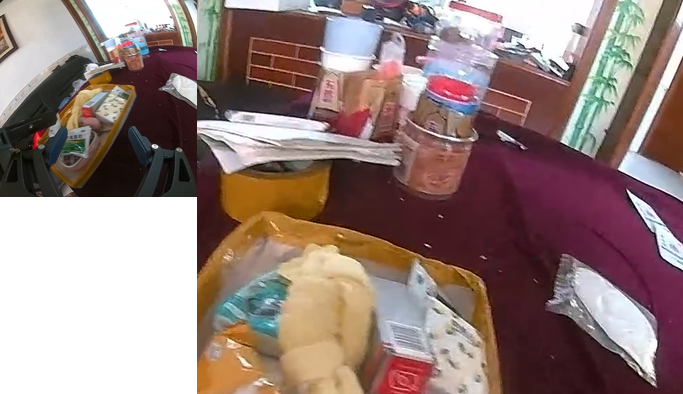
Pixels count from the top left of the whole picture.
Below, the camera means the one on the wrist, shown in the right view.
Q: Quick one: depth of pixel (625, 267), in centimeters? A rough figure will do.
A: Roughly 51 centimeters from the viewpoint.
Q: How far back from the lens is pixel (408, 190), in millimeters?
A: Close to 478 millimeters.
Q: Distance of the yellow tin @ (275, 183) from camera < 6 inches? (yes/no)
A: no
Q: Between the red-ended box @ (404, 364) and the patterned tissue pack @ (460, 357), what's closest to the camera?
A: The red-ended box, I think.
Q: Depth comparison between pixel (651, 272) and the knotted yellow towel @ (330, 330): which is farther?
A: The more distant is pixel (651, 272).
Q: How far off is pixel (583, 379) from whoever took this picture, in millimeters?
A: Around 304 millimeters.
